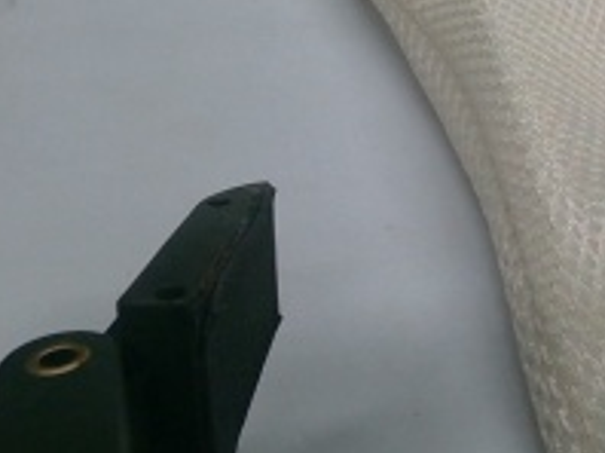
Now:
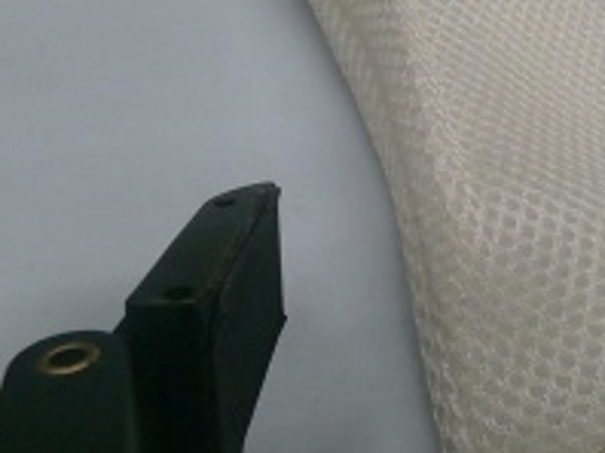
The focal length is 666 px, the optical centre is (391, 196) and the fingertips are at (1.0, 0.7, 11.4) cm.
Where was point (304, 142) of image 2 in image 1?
[391, 166]
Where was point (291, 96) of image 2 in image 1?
[377, 122]
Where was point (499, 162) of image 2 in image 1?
[598, 178]
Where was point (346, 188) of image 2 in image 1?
[436, 209]
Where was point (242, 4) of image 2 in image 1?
[327, 38]
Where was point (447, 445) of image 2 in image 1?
out of view
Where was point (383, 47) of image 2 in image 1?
[474, 69]
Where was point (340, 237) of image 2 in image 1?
[432, 255]
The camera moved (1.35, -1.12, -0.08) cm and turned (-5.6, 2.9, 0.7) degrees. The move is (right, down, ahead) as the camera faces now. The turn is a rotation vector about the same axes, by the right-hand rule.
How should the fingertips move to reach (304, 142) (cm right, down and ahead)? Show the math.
Match in image 1: (391, 166)
Lens distortion: small
With the camera's turn undone = (391, 166) rotated by (5.6, -2.9, -0.7) degrees = (356, 100)
Disparity in x = 356 - 304 = 52 px
Pixels from centre = 356 - 391 = -35 px
Depth = (focal length · move right - pixels from centre · move ahead) / disparity = (666 · 1.35 - (-35) · (-0.08)) / 52 = (899.1 - 2.8) / 52 = 896.3 / 52 = 17.2 cm
Right of the camera = (x - centre x) · depth / focal length = (304 - 391) · 17.2 / 666 = -2.2 cm
Down from the camera = (y - centre y) · depth / focal length = (142 - 196) · 17.2 / 666 = -1.4 cm
Offset = (right, down, depth) - fingertips = (-2.2, -1.4, 17.2) - (1.0, 0.7, 11.4) = (-3.2, -2.1, 5.8) cm
If I closed now, would that point be between the fingertips? no
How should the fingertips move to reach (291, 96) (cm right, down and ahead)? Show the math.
Match in image 1: (377, 122)
Lens distortion: small
With the camera's turn undone = (377, 122) rotated by (5.6, -2.9, -0.7) degrees = (341, 55)
Disparity in x = 341 - 291 = 50 px
Pixels from centre = 341 - 391 = -50 px
Depth = (focal length · move right - pixels from centre · move ahead) / disparity = (666 · 1.35 - (-50) · (-0.08)) / 50 = (899.1 - 4) / 50 = 895.1 / 50 = 17.9 cm
Right of the camera = (x - centre x) · depth / focal length = (291 - 391) · 17.9 / 666 = -2.7 cm
Down from the camera = (y - centre y) · depth / focal length = (96 - 196) · 17.9 / 666 = -2.7 cm
Offset = (right, down, depth) - fingertips = (-2.7, -2.7, 17.9) - (1.0, 0.7, 11.4) = (-3.7, -3.4, 6.5) cm
If I closed now, would that point be between the fingertips? no
